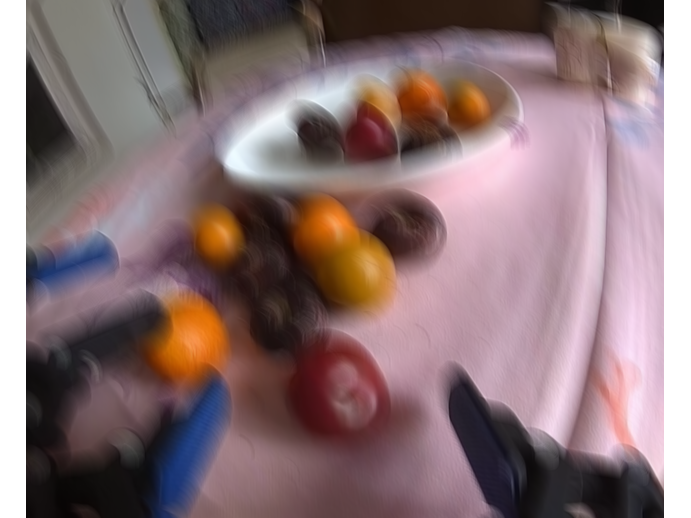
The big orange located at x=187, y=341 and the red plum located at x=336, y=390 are eight centimetres apart.
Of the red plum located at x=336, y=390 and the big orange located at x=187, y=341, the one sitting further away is the big orange.
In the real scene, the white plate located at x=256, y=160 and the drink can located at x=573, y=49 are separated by thirty-six centimetres, point to point.
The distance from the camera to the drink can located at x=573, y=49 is twenty-seven centimetres.
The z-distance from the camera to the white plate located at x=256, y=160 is thirty centimetres.
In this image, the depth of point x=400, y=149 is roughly twenty-three centimetres.
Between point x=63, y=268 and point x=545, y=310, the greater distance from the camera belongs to point x=63, y=268.
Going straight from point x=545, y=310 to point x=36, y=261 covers twenty-eight centimetres.
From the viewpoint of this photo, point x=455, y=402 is ten centimetres away.
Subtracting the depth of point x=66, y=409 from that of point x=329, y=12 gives ninety-nine centimetres.
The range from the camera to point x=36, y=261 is sixteen centimetres.
